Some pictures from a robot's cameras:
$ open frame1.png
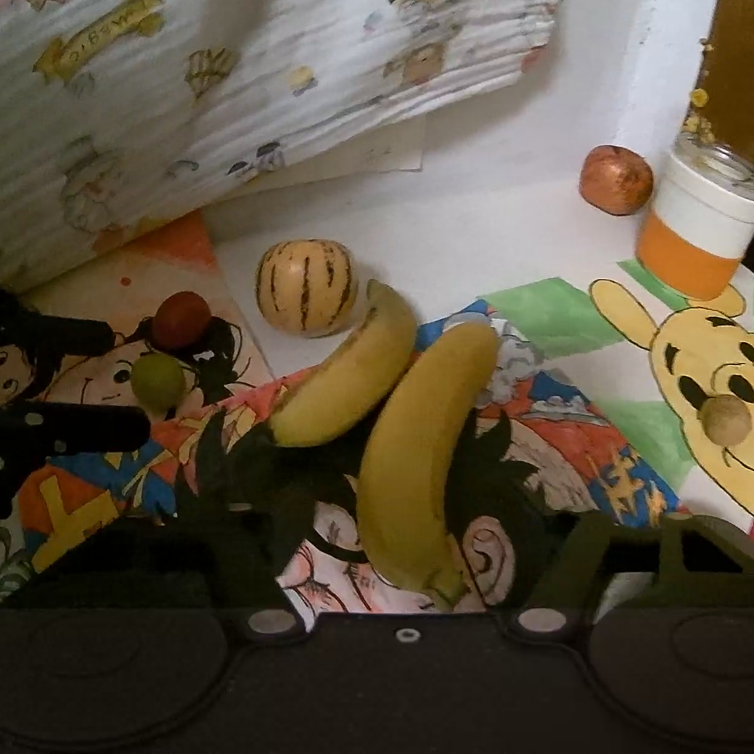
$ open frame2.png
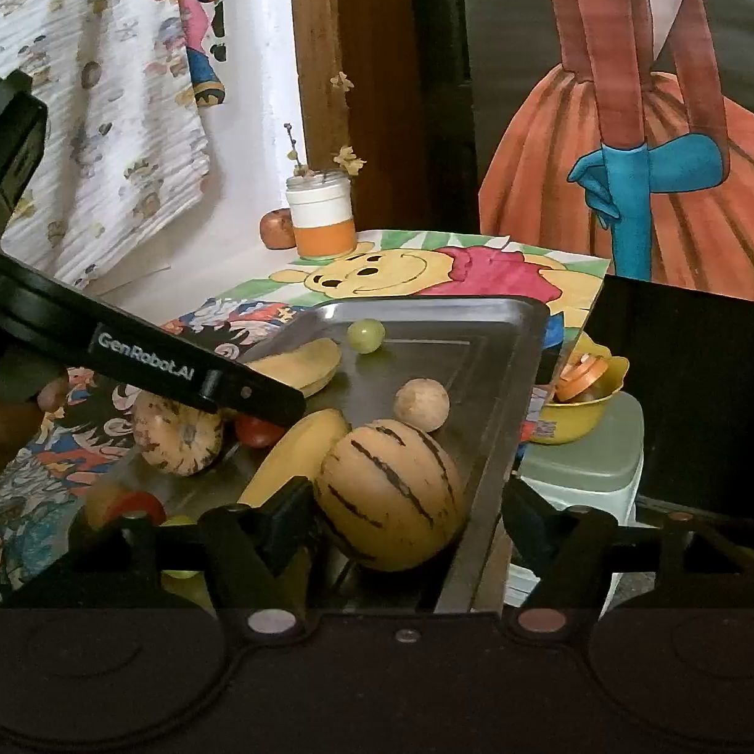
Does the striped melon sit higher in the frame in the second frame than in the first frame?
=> no
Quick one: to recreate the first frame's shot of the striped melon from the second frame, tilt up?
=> no
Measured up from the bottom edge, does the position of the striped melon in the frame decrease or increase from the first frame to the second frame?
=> decrease
